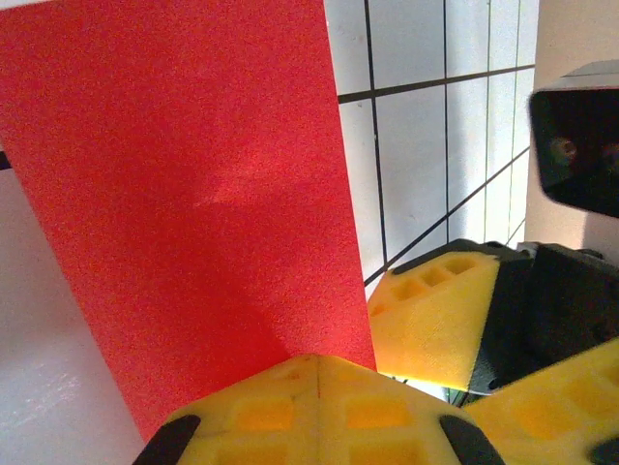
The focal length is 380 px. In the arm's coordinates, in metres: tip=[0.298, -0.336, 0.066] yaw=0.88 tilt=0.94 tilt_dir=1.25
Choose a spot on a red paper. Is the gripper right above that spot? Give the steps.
Red paper: pixel (170, 135)
Going straight down, the gripper lands at: (182, 320)
Offset right in the picture ≈ -0.020 m
Offset up in the picture ≈ 0.057 m
Picture right, in the arm's axes = (cos(yaw), sin(yaw)) = (cos(0.88), sin(0.88)) = (0.637, 0.771)
Picture up, in the arm's axes = (-sin(yaw), cos(yaw)) = (-0.771, 0.637)
Move = offset right × picture right + offset up × picture up = -0.020 × (0.637, 0.771) + 0.057 × (-0.771, 0.637) = (-0.057, 0.021) m
Goal = tip + move = (0.298, -0.336) + (-0.057, 0.021) = (0.241, -0.315) m
Distance to move = √((-0.057)² + 0.021²) = 0.061 m
Lined up (within 0.02 m)? 0.061 ≥ 0.02, so no
